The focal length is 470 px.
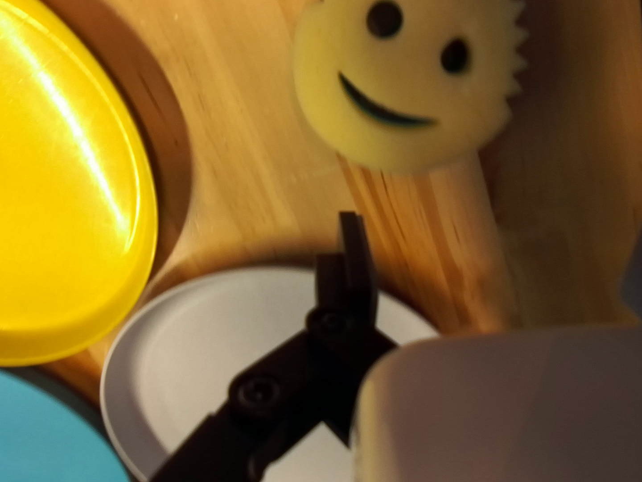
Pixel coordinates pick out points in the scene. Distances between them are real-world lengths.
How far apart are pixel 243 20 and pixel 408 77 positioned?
87 mm

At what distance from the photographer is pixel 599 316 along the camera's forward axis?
0.297m

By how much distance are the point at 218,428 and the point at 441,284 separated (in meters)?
0.222

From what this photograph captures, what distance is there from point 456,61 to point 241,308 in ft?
0.622

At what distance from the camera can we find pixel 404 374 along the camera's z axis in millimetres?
74

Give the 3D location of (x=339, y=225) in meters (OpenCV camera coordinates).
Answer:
(0.005, -0.004, 0.135)

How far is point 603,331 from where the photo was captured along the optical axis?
0.264ft

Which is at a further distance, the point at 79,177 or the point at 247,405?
the point at 79,177

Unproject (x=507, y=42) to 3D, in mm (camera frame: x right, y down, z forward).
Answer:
(75, -80, 193)

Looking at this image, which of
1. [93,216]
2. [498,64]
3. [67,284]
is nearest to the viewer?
[498,64]

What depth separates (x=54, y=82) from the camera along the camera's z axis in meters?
0.240

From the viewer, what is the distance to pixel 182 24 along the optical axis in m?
0.228

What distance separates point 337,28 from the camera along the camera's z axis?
0.629ft

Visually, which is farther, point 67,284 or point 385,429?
point 67,284

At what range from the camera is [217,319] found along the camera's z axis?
1.006 ft

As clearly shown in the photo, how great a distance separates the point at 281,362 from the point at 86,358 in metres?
0.286

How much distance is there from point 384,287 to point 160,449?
219 millimetres

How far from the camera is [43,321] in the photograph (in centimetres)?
31.2

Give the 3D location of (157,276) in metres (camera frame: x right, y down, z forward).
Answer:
(-0.104, 0.023, 0.296)

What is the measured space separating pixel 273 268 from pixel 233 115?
9.2 cm

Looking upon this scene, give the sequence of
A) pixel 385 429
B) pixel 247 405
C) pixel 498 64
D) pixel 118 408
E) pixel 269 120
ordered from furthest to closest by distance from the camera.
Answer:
pixel 118 408 > pixel 269 120 > pixel 498 64 > pixel 247 405 > pixel 385 429

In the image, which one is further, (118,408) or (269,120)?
(118,408)

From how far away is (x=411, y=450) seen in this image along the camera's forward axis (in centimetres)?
6.4
